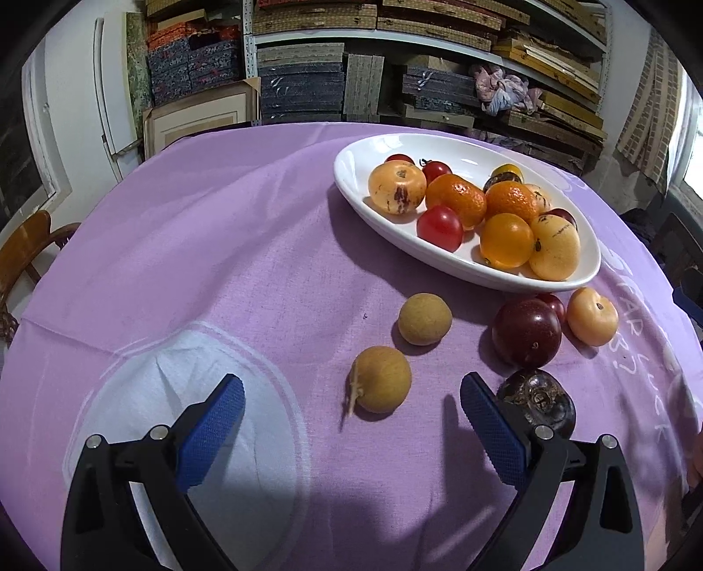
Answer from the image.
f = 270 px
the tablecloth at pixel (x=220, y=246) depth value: 188 millimeters
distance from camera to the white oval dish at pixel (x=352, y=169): 217 millimeters
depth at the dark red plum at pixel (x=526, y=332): 112 millimeters
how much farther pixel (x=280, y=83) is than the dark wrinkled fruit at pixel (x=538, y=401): 807 millimeters
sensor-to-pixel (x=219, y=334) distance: 136 millimeters
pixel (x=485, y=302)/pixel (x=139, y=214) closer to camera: pixel (x=485, y=302)
